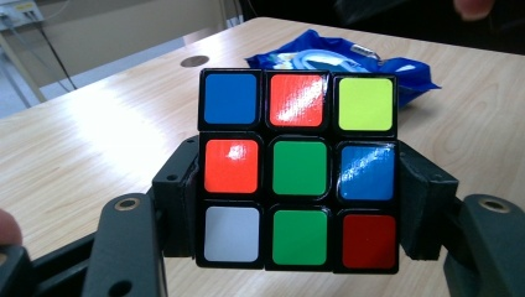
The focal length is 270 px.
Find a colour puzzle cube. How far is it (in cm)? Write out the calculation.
Pixel: (297, 203)
Edge pixels: (296, 270), (301, 71)
Size in the image = sqrt((301 - 296)^2 + (270 - 71)^2) = 199 px
Real size: about 6.2 cm
Distance from the camera = focal length * real size / size in the image = 270 * 6.2 / 199 = 8.4 cm
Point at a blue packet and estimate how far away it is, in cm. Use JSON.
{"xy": [313, 52], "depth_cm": 33.3}
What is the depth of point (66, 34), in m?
1.254
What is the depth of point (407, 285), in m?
0.156
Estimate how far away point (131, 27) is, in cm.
143.8
